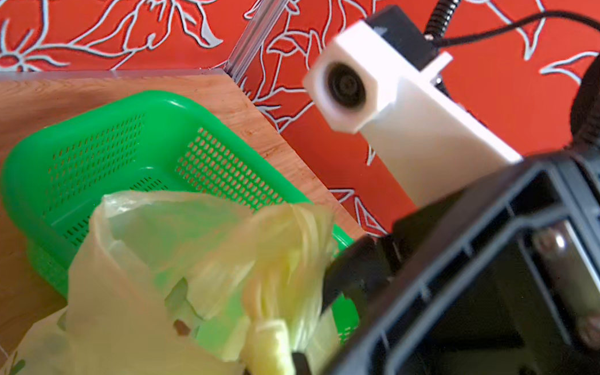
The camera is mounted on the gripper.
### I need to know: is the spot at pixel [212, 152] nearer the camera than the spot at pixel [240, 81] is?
yes

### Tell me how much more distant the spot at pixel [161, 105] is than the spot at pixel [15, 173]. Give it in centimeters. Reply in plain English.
The depth gap between the spot at pixel [15, 173] and the farther spot at pixel [161, 105] is 16.5 centimeters.

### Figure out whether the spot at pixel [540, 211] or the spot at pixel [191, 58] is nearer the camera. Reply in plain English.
Comparing the spot at pixel [191, 58] with the spot at pixel [540, 211], the nearer to the camera is the spot at pixel [540, 211].

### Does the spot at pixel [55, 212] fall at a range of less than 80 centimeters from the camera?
yes

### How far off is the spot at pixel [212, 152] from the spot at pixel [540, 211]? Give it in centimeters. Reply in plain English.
Measured in 3D, the distance from the spot at pixel [540, 211] to the spot at pixel [212, 152] is 42.1 centimeters.

